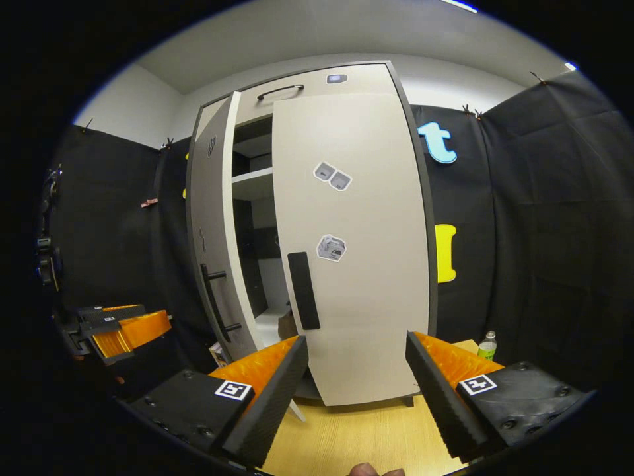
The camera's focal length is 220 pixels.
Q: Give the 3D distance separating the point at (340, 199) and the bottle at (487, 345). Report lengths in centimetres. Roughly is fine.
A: 69 centimetres.
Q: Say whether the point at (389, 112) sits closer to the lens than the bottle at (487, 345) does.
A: Yes.
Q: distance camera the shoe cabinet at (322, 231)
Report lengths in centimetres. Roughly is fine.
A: 35 centimetres.
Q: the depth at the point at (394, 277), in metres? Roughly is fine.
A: 0.34 metres.
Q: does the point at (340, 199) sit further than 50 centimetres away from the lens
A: No.
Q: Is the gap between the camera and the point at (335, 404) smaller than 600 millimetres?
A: Yes.
